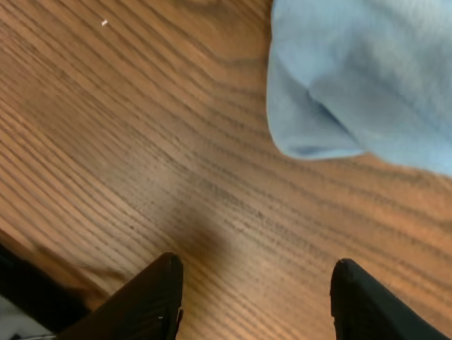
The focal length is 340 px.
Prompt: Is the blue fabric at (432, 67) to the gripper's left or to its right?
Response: Hmm, right.

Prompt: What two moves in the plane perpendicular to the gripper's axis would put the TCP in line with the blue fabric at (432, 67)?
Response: Move the gripper 8.2 centimeters right and 3.7 centimeters up.

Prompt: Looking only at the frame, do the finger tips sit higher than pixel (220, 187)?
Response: No.

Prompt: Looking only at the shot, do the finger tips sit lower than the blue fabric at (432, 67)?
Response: Yes.

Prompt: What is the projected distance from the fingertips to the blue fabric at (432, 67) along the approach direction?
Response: The blue fabric at (432, 67): 9.0 centimeters.

